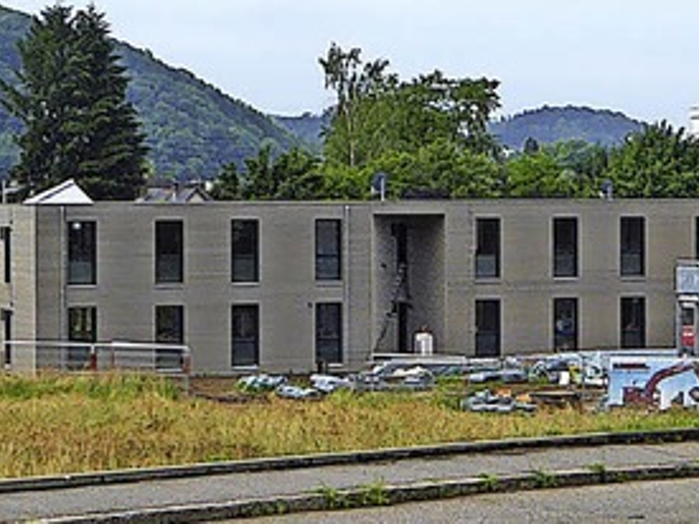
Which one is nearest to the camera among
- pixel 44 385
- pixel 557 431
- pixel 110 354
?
pixel 557 431

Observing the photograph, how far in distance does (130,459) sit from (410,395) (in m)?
16.8

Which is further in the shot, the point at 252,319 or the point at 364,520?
the point at 252,319

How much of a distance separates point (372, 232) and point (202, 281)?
4.51 metres

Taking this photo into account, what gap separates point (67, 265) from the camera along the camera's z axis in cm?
4791

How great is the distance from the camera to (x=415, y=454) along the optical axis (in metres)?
18.1

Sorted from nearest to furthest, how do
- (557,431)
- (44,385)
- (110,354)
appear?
1. (557,431)
2. (44,385)
3. (110,354)

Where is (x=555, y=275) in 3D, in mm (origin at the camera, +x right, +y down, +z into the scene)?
(4984, 339, 51199)

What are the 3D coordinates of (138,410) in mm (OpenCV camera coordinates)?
(-2373, 1676, 24094)

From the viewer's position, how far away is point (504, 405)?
3351cm

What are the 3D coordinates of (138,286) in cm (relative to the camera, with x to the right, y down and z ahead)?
(-475, 54, 4819)

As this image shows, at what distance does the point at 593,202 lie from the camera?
51174 mm

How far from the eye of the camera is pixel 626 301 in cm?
5196

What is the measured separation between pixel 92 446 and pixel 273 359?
29734mm

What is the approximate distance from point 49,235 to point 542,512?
33.5 meters

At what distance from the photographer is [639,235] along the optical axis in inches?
2037

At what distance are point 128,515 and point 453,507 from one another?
245 cm

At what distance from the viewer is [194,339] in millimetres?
48457

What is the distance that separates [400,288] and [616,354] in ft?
29.2

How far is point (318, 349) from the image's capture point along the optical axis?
164 ft

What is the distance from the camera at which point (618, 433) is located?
19184 millimetres

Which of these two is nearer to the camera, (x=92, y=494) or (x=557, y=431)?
(x=92, y=494)

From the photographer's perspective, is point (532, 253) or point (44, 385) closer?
point (44, 385)
